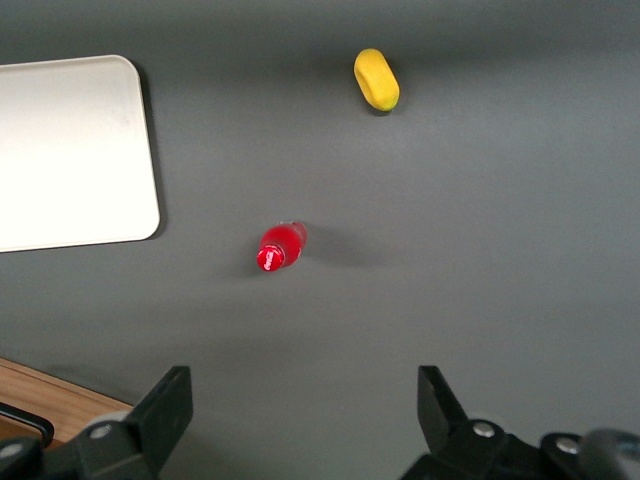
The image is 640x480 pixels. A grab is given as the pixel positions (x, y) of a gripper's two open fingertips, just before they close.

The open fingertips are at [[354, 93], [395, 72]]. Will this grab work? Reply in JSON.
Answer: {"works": true}

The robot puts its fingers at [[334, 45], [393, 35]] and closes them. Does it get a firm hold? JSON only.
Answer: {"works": false, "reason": "misses"}

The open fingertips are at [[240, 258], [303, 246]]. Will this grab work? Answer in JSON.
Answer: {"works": true}

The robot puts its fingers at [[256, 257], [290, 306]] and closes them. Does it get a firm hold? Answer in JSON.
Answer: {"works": false, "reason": "slips"}

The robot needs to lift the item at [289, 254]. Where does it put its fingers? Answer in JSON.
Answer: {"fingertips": [[277, 282], [278, 225]]}

